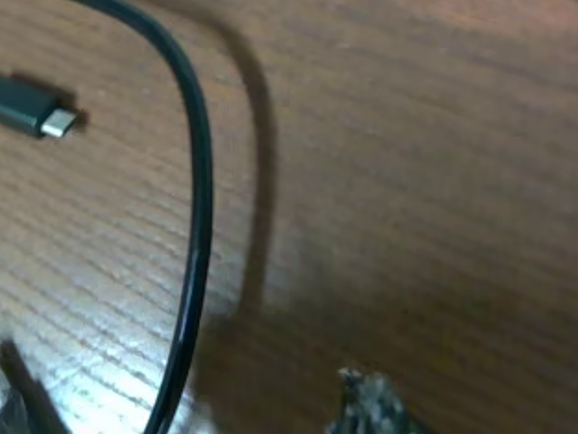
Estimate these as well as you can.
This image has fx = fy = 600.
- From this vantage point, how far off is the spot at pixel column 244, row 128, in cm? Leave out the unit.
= 13
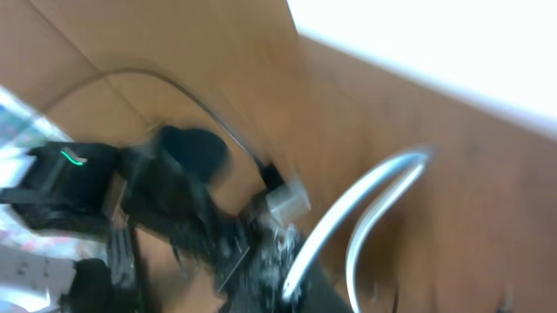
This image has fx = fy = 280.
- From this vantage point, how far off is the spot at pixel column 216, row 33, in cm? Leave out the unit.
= 84
